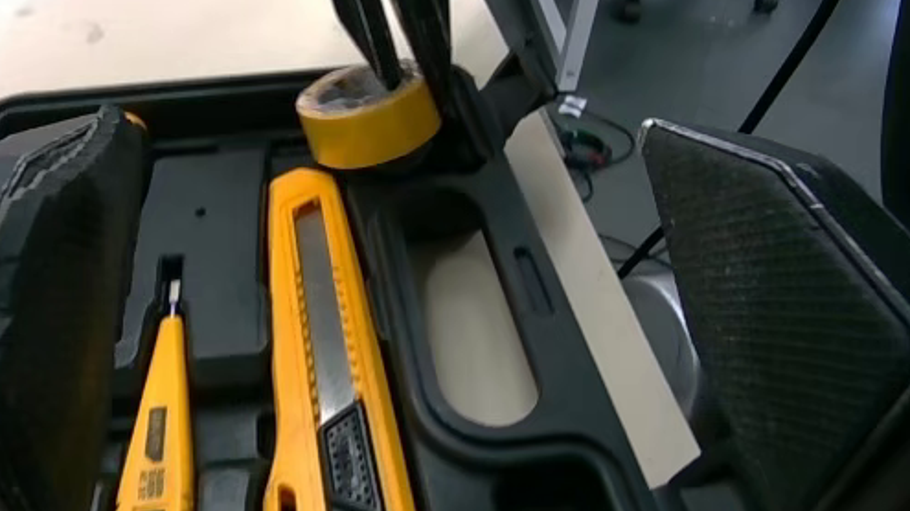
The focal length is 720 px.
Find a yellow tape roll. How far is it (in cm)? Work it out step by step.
Pixel: (374, 114)
Opposite edges: (306, 134), (428, 94)
Size in the image = √((428 - 306)² + (134 - 94)²) = 128 px
True size ≈ 4.2 cm
Depth = focal length · true size / size in the image = 720 · 4.2 / 128 = 23.6 cm
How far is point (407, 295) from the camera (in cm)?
20.7
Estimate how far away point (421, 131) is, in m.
0.24
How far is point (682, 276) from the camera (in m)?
0.09
